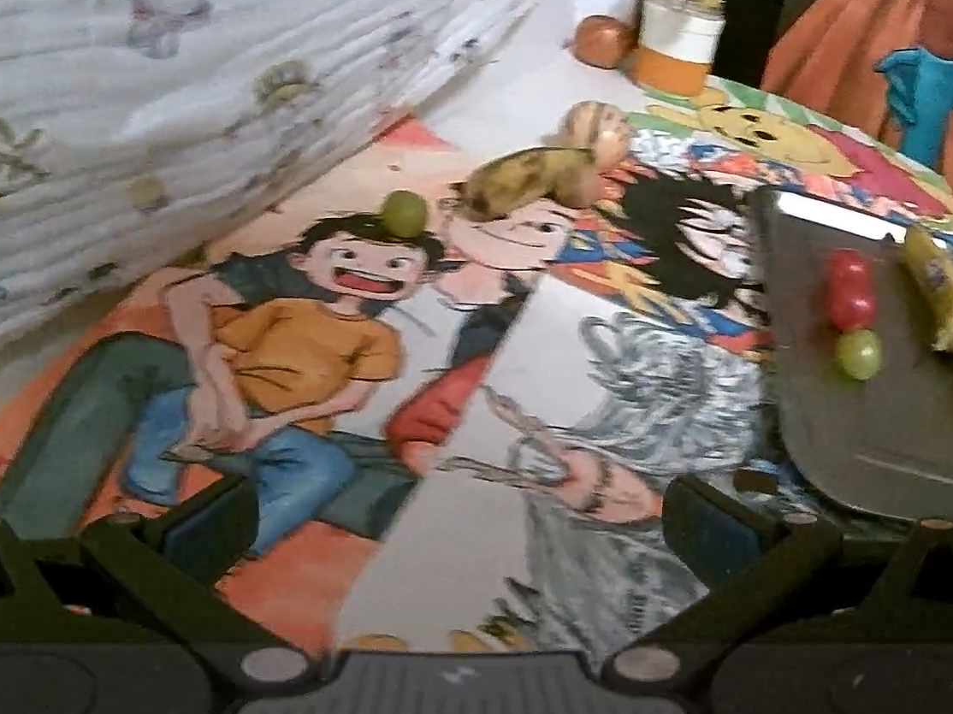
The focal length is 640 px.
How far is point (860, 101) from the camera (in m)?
0.758
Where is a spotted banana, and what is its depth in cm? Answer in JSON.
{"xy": [528, 184], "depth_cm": 36.7}
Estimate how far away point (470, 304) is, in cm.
29.9
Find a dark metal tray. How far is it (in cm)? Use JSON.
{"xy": [908, 479], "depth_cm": 23.4}
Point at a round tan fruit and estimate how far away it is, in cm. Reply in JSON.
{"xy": [596, 130], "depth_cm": 40.0}
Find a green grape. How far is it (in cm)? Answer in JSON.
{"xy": [859, 352], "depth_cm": 27.9}
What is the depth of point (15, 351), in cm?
21.2
